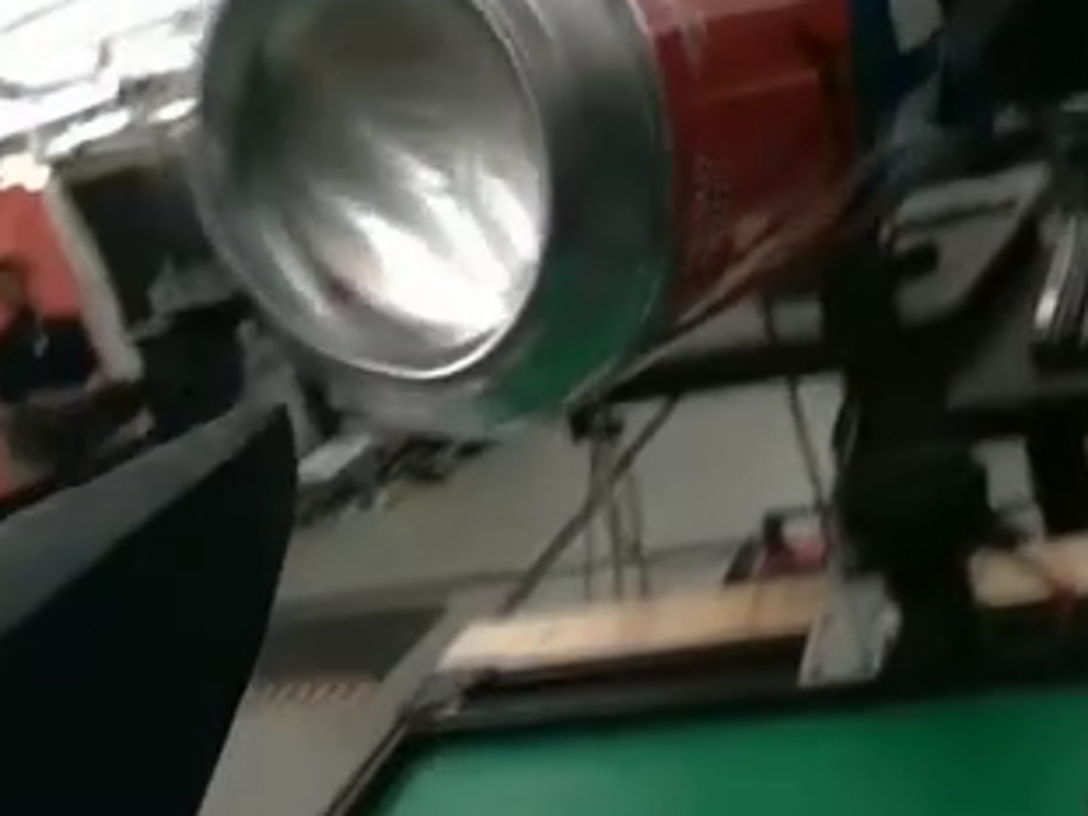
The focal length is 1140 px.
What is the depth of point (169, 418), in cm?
445.9
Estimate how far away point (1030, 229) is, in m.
1.26
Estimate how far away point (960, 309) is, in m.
1.02
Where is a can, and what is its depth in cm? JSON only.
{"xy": [568, 57], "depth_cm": 10.5}
